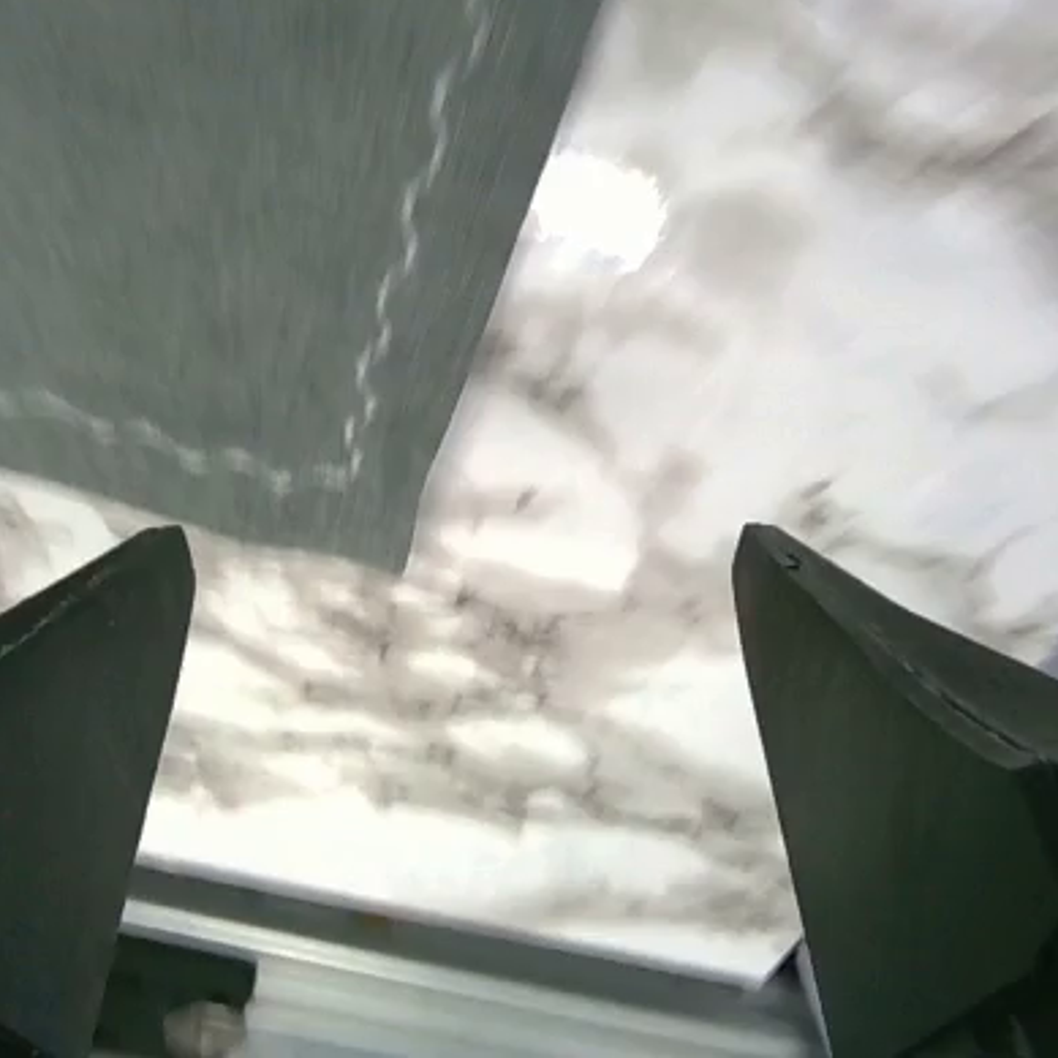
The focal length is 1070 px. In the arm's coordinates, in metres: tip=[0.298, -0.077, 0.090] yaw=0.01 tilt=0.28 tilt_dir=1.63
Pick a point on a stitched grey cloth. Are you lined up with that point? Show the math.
Stitched grey cloth: at (93, 104)
Spot straight below the gripper: (478, 266)
Gap right in the picture ~ -0.074 m
Gap up in the picture ~ 0.036 m
Picture right, in the arm's axes = (cos(yaw), sin(yaw)) = (cos(0.01), sin(0.01)) = (1.000, 0.010)
Picture up, in the arm's axes = (-sin(yaw), cos(yaw)) = (-0.010, 1.000)
Move = gap right * picture right + gap up * picture up = -0.074 * (1.000, 0.010) + 0.036 * (-0.010, 1.000) = (-0.074, 0.035) m
New position = tip + move = (0.298, -0.077) + (-0.074, 0.035) = (0.224, -0.042) m
Length of the move = sqrt((-0.074)**2 + 0.035**2) = 0.082 m
Lined up (within 0.02 m)? 0.082 >= 0.02, so no
